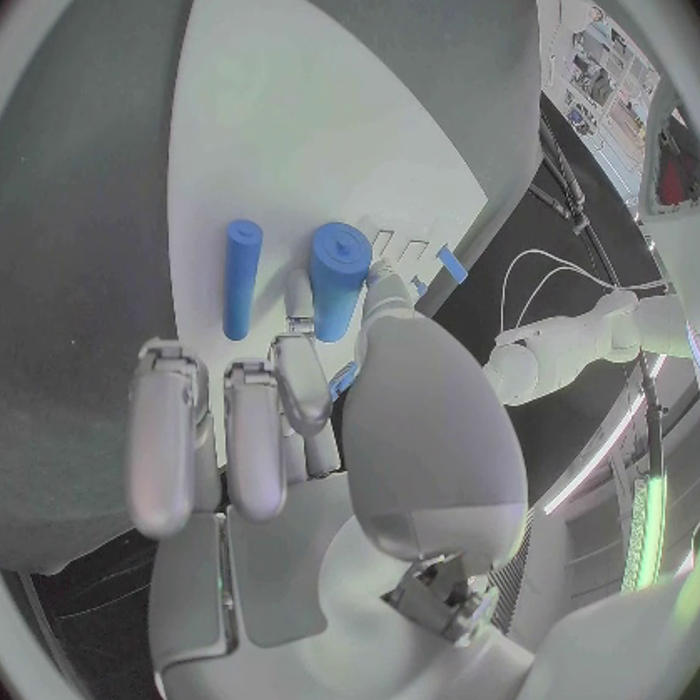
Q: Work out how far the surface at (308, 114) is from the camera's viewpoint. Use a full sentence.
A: Seen from the camera, the surface at (308, 114) lies at a depth of 65 mm.
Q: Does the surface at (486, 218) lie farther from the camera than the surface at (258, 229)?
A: yes
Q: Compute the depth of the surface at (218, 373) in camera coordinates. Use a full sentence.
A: By my estimate, the surface at (218, 373) is 138 mm from the camera.
